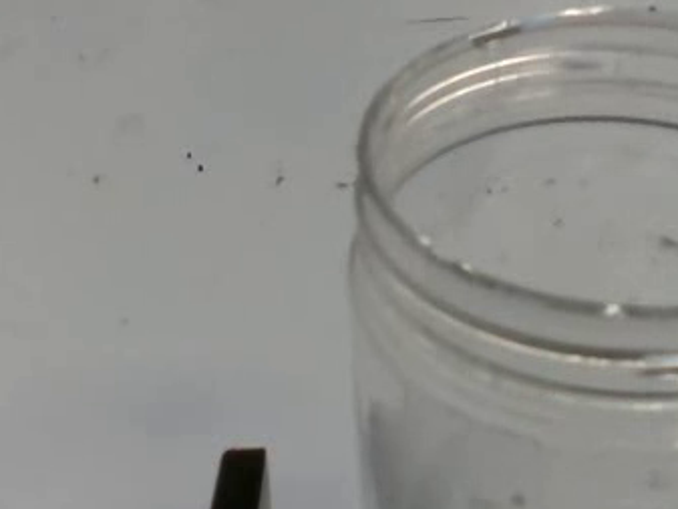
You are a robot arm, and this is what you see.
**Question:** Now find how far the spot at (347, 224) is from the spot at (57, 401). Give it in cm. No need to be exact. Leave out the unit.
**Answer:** 12

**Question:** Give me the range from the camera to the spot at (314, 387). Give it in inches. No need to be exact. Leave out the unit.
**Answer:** 14

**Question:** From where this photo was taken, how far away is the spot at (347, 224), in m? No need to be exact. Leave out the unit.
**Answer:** 0.43

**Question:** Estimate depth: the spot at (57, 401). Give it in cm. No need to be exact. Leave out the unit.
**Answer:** 37

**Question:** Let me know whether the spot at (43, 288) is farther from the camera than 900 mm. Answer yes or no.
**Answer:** no

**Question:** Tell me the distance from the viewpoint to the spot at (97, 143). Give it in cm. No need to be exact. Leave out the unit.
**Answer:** 48

